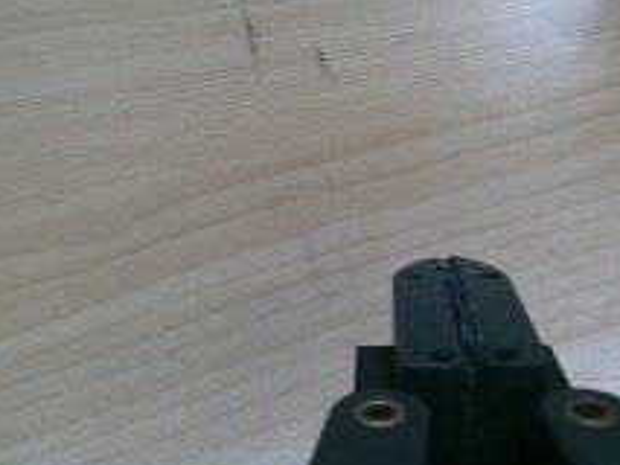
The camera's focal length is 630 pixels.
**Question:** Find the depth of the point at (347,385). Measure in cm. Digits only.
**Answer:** 14.9

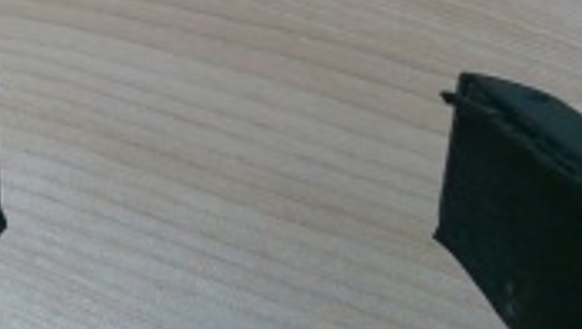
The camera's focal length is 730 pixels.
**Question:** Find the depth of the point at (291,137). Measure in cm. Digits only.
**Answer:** 18.1

